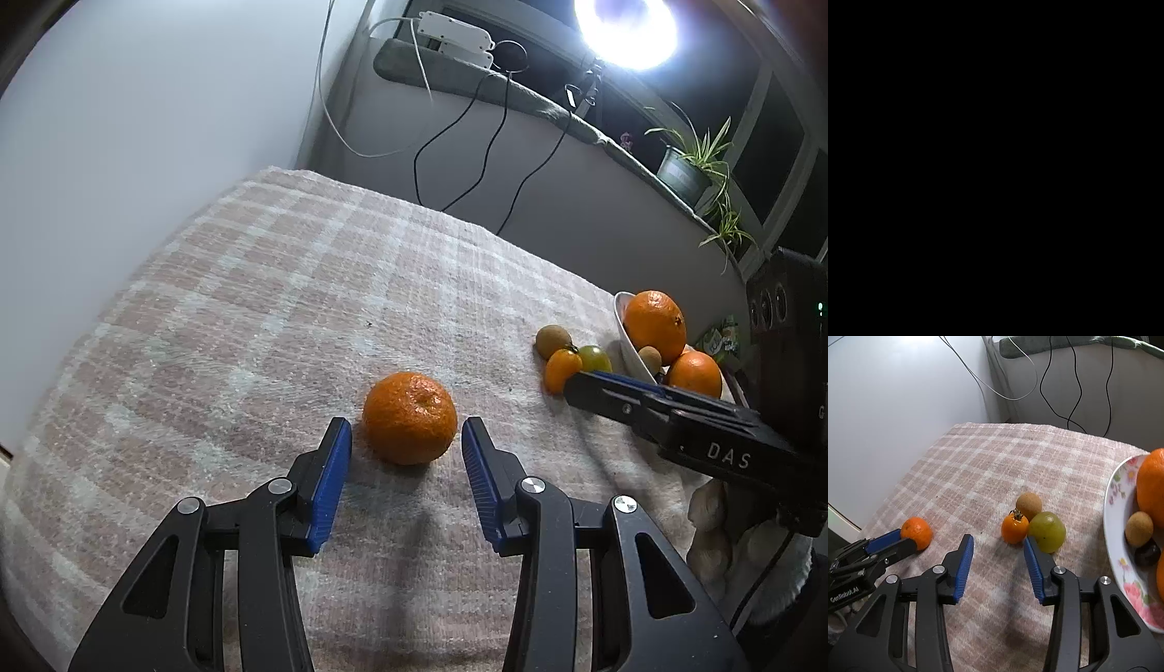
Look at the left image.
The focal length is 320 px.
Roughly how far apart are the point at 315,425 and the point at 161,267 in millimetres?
148

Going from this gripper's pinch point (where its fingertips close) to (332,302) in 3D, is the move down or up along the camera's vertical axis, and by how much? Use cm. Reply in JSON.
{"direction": "up", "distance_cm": 5.9}

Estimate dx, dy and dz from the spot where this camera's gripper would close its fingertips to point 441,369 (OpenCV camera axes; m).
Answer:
(0.019, -0.020, 0.048)

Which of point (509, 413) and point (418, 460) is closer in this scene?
point (418, 460)

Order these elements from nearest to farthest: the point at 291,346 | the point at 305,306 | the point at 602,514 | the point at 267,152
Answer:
1. the point at 602,514
2. the point at 291,346
3. the point at 305,306
4. the point at 267,152

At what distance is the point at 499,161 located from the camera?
48.4 cm

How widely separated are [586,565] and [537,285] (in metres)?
0.243

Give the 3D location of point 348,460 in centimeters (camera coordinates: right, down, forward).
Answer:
(-2.2, 4.3, 11.0)

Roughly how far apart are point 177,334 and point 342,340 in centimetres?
9.0

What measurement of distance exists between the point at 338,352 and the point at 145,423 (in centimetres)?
10.3

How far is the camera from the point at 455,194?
53.5 centimetres

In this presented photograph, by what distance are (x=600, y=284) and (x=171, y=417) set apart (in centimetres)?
80.1

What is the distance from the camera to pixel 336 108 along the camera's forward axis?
0.446 metres

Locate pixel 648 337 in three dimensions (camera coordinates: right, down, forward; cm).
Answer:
(21.8, -0.5, 22.9)

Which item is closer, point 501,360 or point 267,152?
point 501,360

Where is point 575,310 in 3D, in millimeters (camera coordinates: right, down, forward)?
(165, -34, 284)

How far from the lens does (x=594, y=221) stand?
0.547m

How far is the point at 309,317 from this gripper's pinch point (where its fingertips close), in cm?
8.2

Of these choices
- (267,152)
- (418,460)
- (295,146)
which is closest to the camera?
(418,460)

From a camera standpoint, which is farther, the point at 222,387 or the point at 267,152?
the point at 267,152

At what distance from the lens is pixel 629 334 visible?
0.249 meters

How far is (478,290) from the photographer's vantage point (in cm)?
24.2

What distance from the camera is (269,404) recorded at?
129mm

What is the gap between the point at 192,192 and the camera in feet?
0.661

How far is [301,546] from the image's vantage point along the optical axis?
64mm

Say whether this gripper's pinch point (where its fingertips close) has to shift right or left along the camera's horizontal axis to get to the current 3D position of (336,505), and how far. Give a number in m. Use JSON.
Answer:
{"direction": "left", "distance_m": 0.022}

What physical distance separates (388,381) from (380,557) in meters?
0.071
